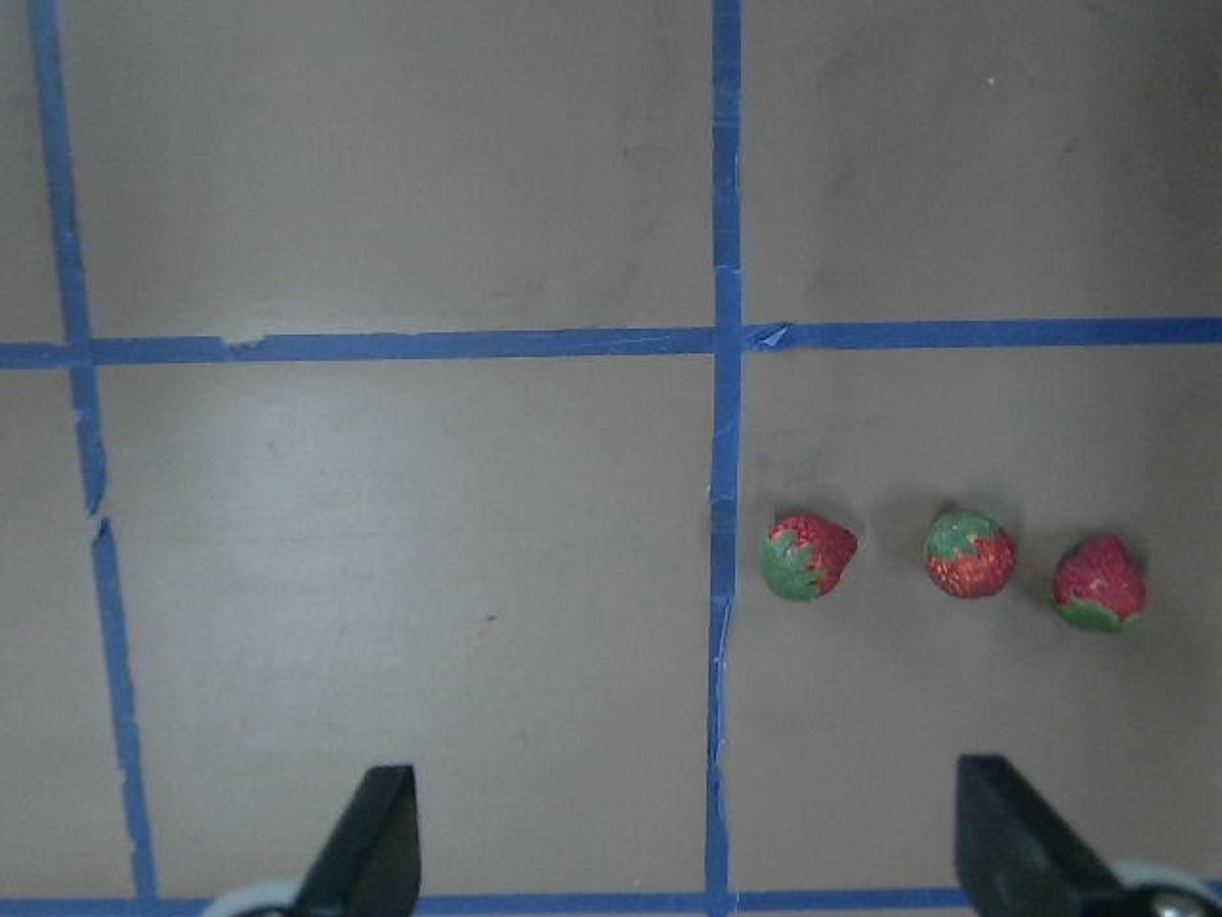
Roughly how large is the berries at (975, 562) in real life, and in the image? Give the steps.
Physical size ≈ 3.2 cm
Edges: (934, 521), (1000, 587)
Size in the image = √((1000 − 934)² + (587 − 521)²) = 93 px
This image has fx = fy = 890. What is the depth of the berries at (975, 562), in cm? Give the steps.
Depth = focal length × physical size / size in the image = 890 × 3.2 / 93 = 30.6 cm
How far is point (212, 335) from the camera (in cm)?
33.0
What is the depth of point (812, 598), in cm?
32.3
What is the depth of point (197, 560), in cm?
34.8
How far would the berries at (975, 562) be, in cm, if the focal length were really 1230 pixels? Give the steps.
Depth = focal length × physical size / size in the image = 1230 × 3.2 / 93 = 42.3 cm
